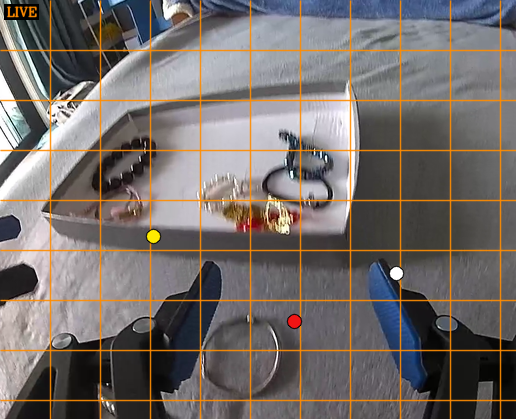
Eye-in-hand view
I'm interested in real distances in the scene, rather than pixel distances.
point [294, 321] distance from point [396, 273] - 2.7 inches.
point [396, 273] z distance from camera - 6.5 inches.
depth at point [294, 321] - 6.4 inches.
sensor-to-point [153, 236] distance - 7.9 inches.
